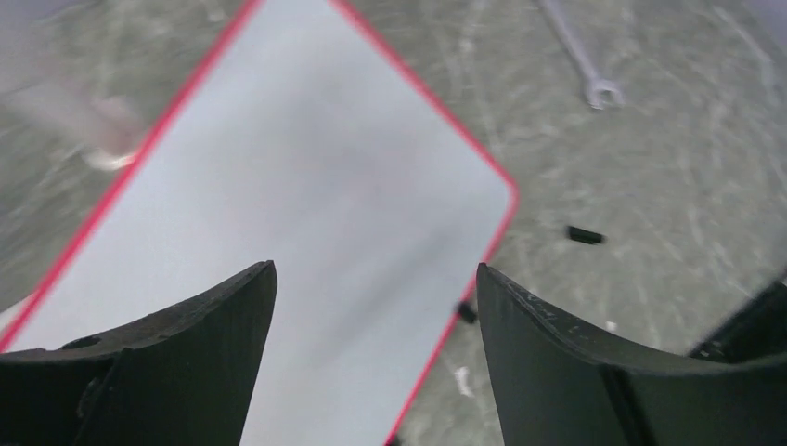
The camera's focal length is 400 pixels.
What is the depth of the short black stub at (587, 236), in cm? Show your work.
Real size: about 4.3 cm
Edges: (566, 231), (604, 241)
Size in the image = sqrt((604 - 566)^2 + (241 - 231)^2) = 39 px
Distance from the camera = focal length * real size / size in the image = 400 * 4.3 / 39 = 44.1 cm
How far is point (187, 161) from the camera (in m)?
0.248
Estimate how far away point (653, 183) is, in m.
0.473
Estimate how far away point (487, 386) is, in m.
0.415
